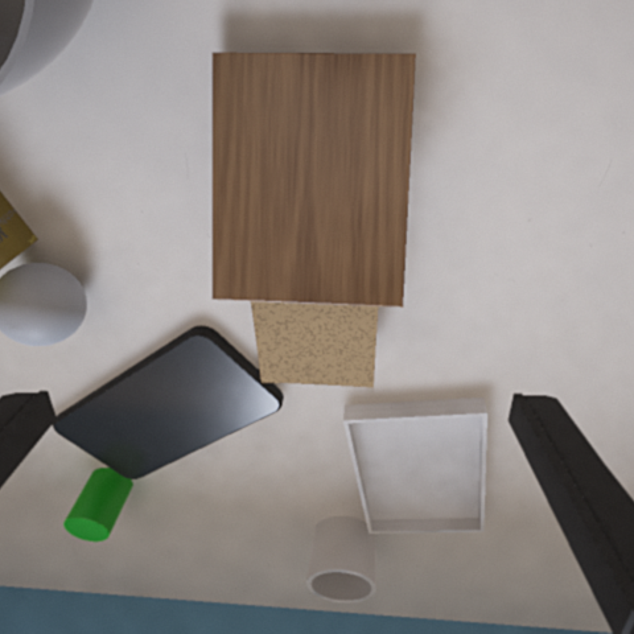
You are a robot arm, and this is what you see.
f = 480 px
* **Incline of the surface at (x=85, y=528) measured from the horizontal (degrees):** 0°
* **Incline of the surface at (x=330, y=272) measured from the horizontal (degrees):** 30°
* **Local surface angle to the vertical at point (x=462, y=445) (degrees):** 90°
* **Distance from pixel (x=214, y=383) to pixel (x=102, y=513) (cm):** 13.5 cm
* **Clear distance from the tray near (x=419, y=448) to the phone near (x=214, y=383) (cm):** 3.6 cm
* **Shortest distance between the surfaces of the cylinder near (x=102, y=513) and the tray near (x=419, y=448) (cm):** 16.6 cm
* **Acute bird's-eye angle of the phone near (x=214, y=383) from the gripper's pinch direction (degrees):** 37°
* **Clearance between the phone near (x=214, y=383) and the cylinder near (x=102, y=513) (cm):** 0.7 cm
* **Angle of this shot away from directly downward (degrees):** 37°
